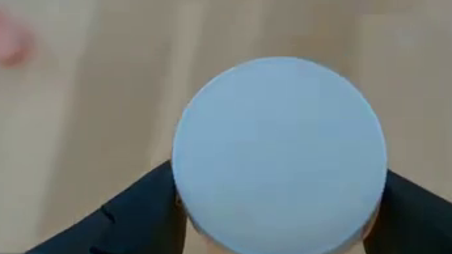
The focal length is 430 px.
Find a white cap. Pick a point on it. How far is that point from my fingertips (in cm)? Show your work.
Where the fingertips would meet: pixel (277, 181), depth: about 11.0 cm
White cap: pixel (279, 161), depth: about 8.8 cm
Ahead = object depth - fingertip depth = 8.8 - 11.0 = -2.2 cm
Right of the fingertips: about -0.1 cm
Down from the fingertips: about -0.8 cm
Straight-line distance = sqrt(ahead^2 + right^2 + down^2) = sqrt((-2.2)^2 + (-0.1)^2 + (-0.8)^2) = 2.3 cm
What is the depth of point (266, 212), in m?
0.09
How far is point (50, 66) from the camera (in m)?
0.22
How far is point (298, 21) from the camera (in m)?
0.22
